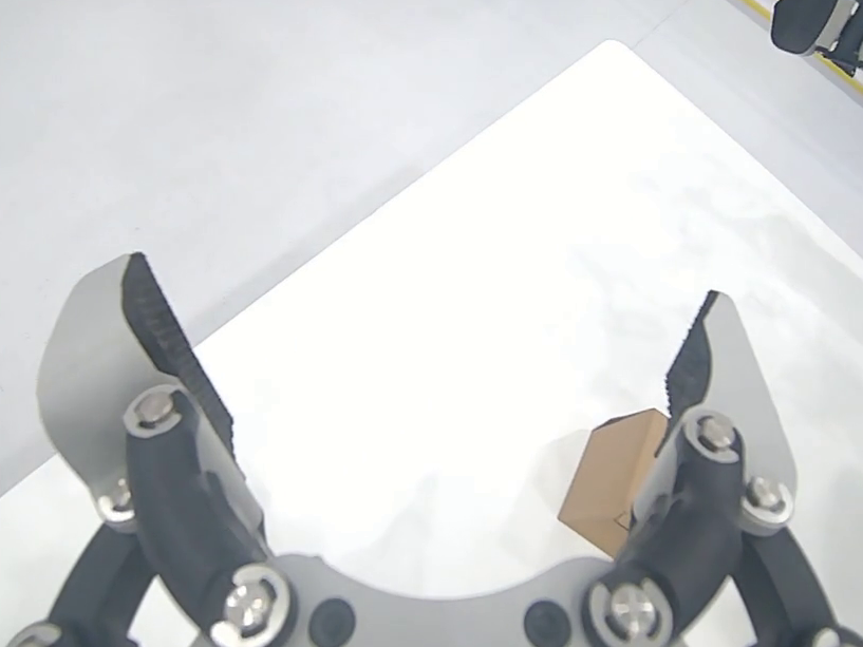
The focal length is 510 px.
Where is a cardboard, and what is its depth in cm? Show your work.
Pixel: (617, 459)
Edge pixels: (587, 539), (637, 413)
Size in pixels = √((637 − 587)² + (539 − 413)²) = 136 px
Real size ≈ 9.8 cm
Depth = focal length × real size / size in pixels = 510 × 9.8 / 136 = 36.8 cm
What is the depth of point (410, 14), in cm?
162.8
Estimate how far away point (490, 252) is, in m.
0.48
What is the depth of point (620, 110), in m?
0.66
